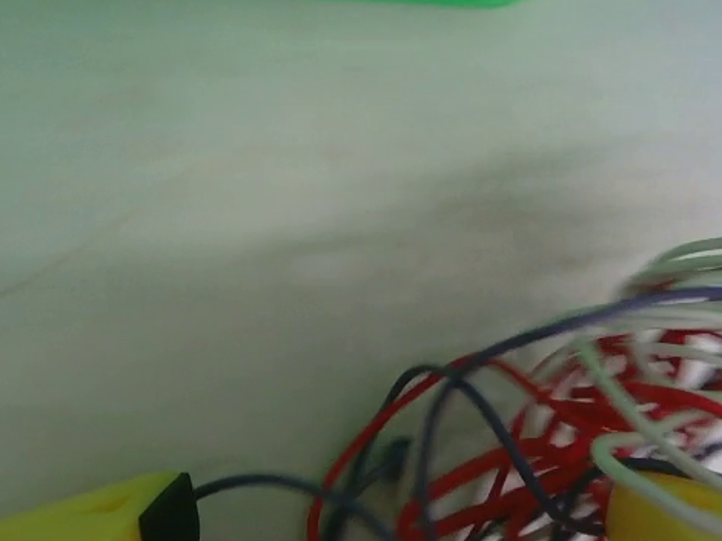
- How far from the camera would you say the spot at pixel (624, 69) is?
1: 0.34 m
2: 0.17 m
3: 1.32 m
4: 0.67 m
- 2
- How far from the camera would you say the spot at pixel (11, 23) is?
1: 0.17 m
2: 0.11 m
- 2
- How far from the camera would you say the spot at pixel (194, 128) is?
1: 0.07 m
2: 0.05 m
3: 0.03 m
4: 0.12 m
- 4
